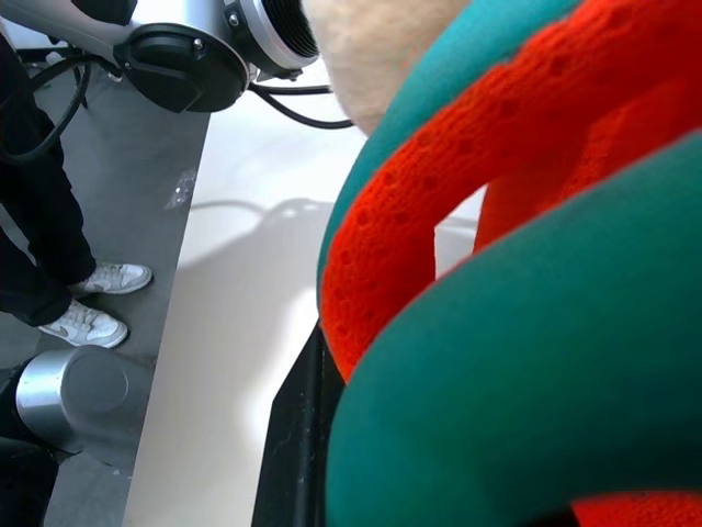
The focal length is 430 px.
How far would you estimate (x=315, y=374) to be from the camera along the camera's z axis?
6.4 centimetres

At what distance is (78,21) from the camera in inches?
8.71

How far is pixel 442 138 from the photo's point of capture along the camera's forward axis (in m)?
0.05

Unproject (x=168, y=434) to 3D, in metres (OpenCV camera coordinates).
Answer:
(-0.104, 0.100, 0.251)

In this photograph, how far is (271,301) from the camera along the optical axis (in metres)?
0.30

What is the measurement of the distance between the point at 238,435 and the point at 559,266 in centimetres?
23.3

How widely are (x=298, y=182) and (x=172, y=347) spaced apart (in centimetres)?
18.2

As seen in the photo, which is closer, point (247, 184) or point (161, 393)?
point (161, 393)

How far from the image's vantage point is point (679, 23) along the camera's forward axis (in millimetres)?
46

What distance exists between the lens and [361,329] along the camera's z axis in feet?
0.20

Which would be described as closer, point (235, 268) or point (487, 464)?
point (487, 464)

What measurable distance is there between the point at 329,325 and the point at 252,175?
362mm

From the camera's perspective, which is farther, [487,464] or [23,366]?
[23,366]

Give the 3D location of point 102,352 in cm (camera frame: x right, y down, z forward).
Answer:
(-17.6, 6.5, 31.2)

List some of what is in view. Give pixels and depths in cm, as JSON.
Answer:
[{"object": "orange strap", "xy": [440, 209], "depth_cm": 5.7}]

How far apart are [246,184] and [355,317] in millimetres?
354

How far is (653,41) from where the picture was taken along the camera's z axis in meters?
0.05

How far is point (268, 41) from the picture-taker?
0.22 metres
